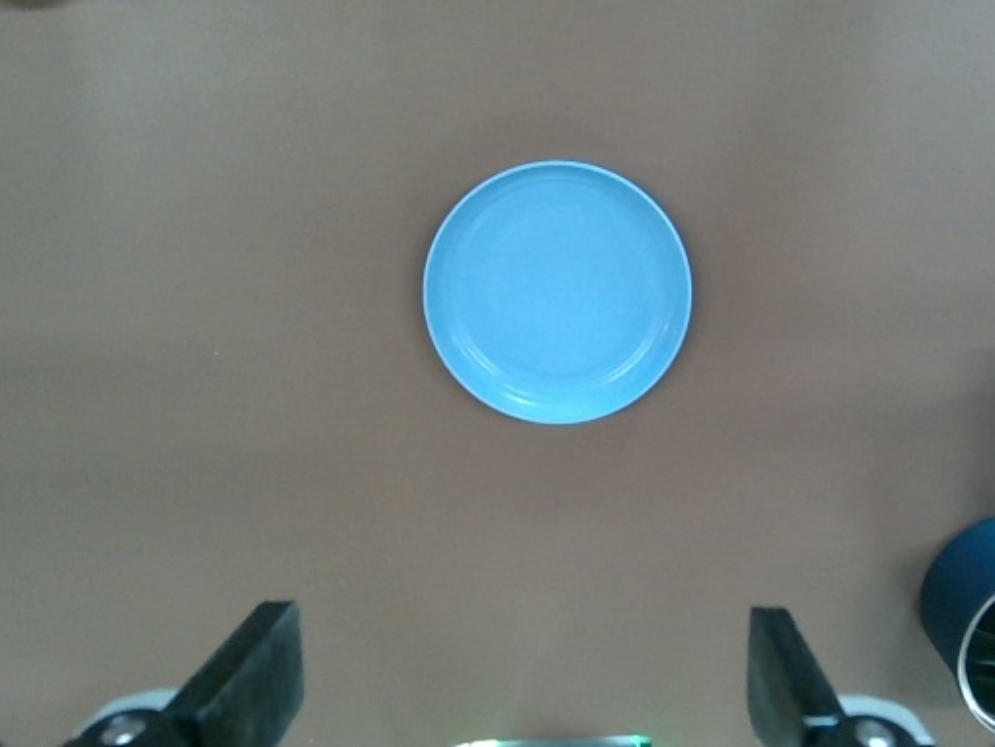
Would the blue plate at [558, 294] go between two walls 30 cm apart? yes
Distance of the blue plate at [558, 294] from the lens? 0.586 m
